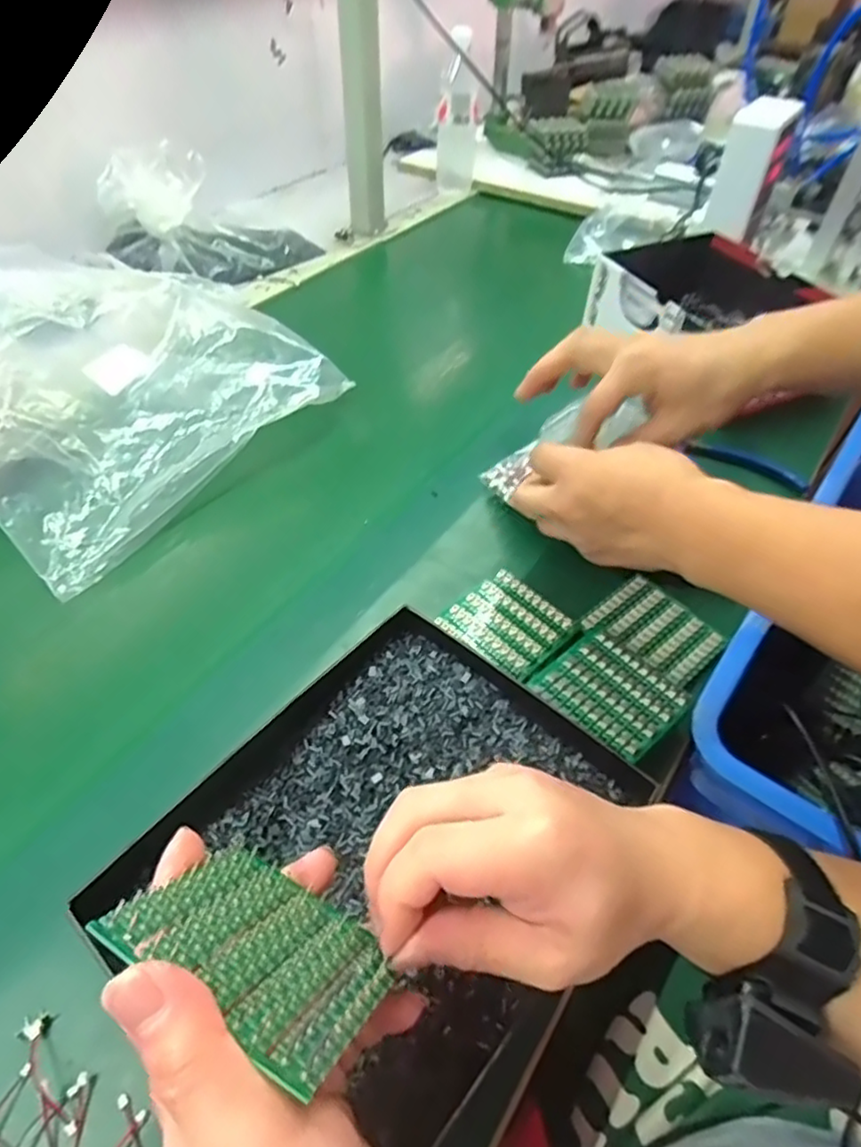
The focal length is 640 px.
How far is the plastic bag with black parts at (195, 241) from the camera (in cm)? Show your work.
Edge pixels: (113, 155), (270, 275)
Physical span ~ 27.4 cm
Span in pixels = sqrt((270 - 113)**2 + (275 - 155)**2) = 198 px
Distance from the camera = focal length * physical span / span in pixels = 640 * 27.4 / 198 = 88.6 cm
